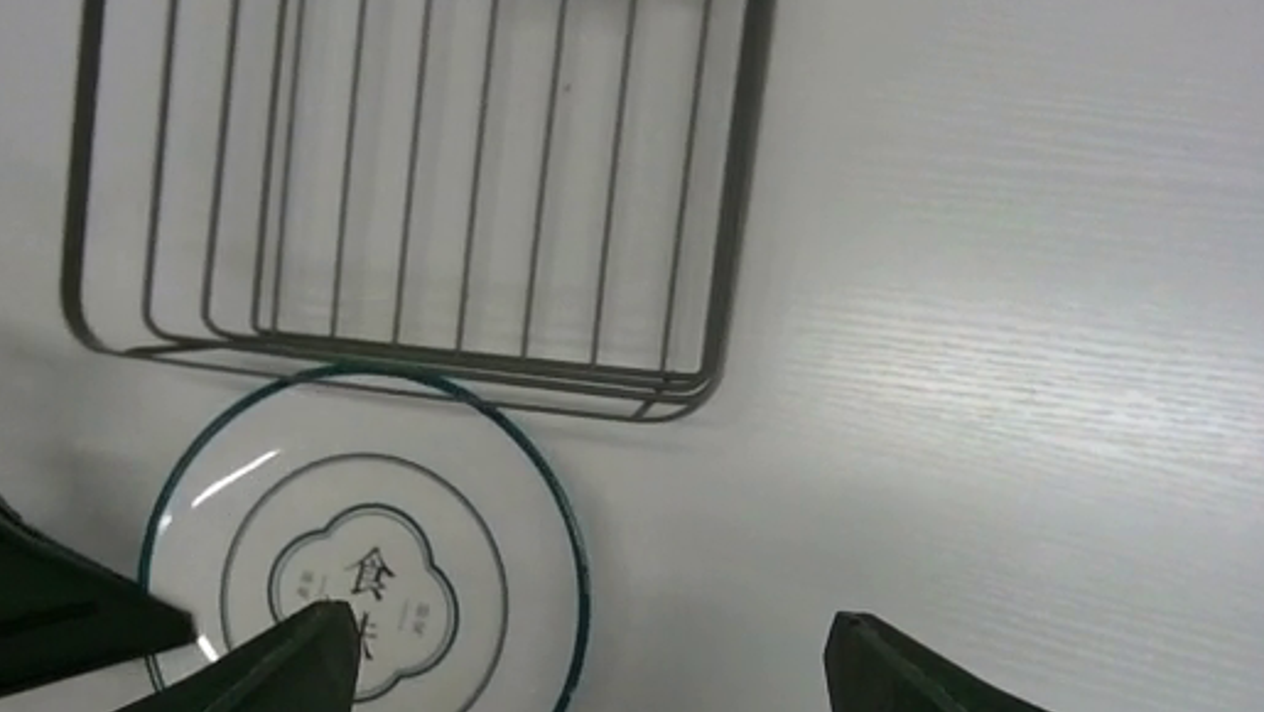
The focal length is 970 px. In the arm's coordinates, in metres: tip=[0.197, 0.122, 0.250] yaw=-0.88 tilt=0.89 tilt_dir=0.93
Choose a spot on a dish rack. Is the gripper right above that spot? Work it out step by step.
Dish rack: pixel (413, 158)
Spot straight below the gripper: (773, 537)
Offset right in the picture ≈ -0.155 m
Offset up in the picture ≈ 0.170 m
Picture right, in the arm's axes = (cos(yaw), sin(yaw)) = (cos(-0.88), sin(-0.88)) = (0.637, -0.771)
Picture up, in the arm's axes = (-sin(yaw), cos(yaw)) = (0.771, 0.637)
Move = offset right × picture right + offset up × picture up = -0.155 × (0.637, -0.771) + 0.170 × (0.771, 0.637) = (0.032, 0.228) m
Target = tip + move = (0.197, 0.122) + (0.032, 0.228) = (0.229, 0.350) m
Distance to move = √(0.032² + 0.228²) = 0.230 m
Lined up (within 0.02 m)? 0.230 ≥ 0.02, so no
